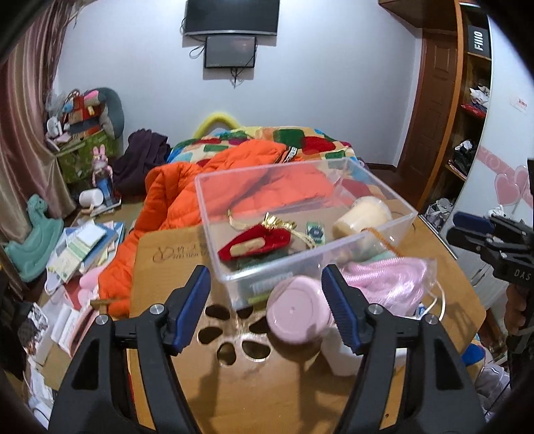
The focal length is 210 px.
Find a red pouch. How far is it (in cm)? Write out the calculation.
Position in the image: (277, 238)
Edge pixels: (224, 246), (290, 232)
Apparent span = sqrt((290 - 224)^2 + (246 - 232)^2) = 67 px
True span: about 8.3 cm
Distance = focal length * true span / apparent span = 210 * 8.3 / 67 = 26.0 cm
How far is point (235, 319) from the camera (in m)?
0.189
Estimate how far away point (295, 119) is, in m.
1.755
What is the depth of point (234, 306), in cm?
19.0
